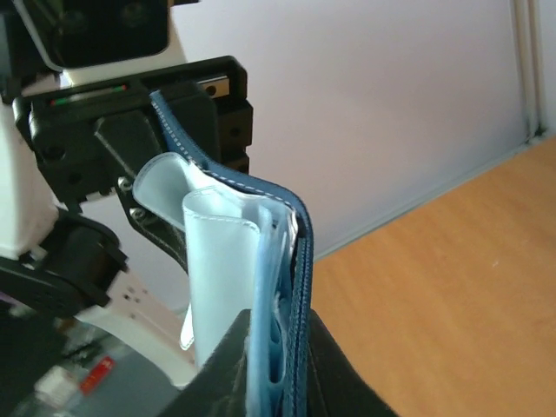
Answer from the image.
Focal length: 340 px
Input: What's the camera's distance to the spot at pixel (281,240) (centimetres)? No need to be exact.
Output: 8
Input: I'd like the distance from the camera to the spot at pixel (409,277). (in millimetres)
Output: 606
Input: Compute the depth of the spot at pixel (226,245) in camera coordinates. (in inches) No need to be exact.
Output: 4
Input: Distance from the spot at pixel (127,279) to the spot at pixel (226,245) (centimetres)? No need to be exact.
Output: 35
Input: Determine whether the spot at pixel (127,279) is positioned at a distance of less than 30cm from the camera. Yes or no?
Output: No.
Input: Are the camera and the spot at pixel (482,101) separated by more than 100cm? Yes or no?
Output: No.
